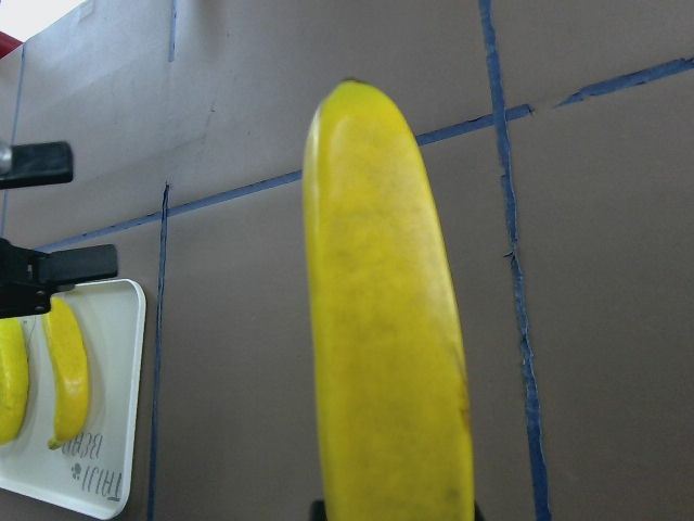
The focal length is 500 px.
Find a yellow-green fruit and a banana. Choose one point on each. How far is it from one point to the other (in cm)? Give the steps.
Yellow-green fruit: pixel (13, 350), depth ≈ 68.3 cm
Banana: pixel (392, 380), depth ≈ 11.7 cm
Offset in the image plane ≈ 47.7 cm
Depth offset = 68.3 - 11.7 = 56.6 cm
Straight-line distance = √(offset in the image plane² + depth offset²) = √(47.7² + 56.6²) = 74.0 cm
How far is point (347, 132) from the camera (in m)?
0.137
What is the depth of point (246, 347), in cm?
49.7
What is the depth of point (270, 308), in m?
0.490
